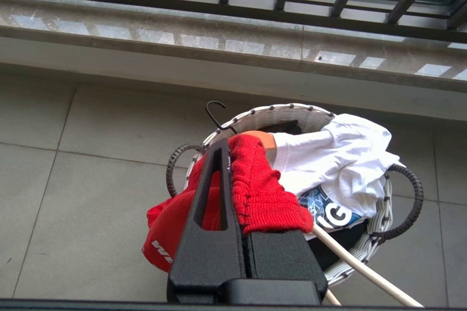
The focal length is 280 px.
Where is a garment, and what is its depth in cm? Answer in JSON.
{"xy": [333, 162], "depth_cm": 52.0}
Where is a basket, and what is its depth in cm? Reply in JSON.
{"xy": [311, 115], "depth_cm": 57.5}
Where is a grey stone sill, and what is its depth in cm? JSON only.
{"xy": [221, 39], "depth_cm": 69.3}
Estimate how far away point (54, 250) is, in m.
0.825
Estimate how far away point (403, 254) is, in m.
0.806
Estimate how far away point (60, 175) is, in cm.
88.7
